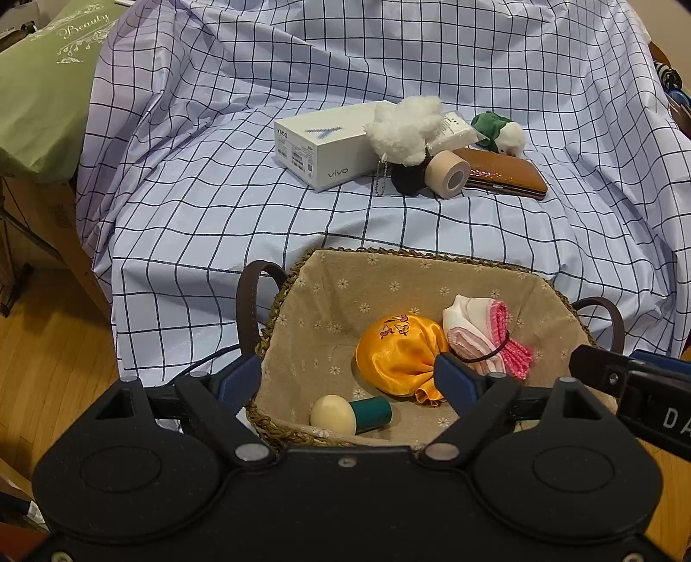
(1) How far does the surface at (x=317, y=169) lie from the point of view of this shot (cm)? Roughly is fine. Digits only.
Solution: 30
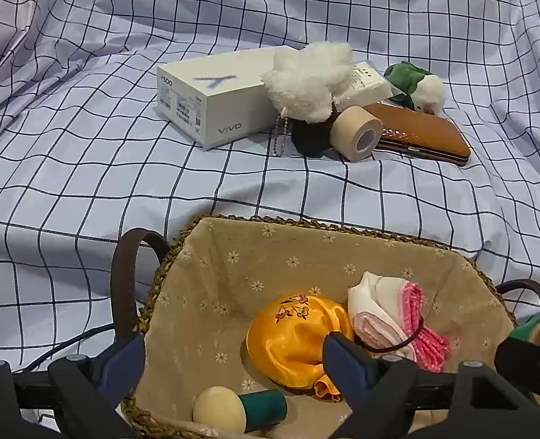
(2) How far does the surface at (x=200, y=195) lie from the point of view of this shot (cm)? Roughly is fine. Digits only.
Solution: 27
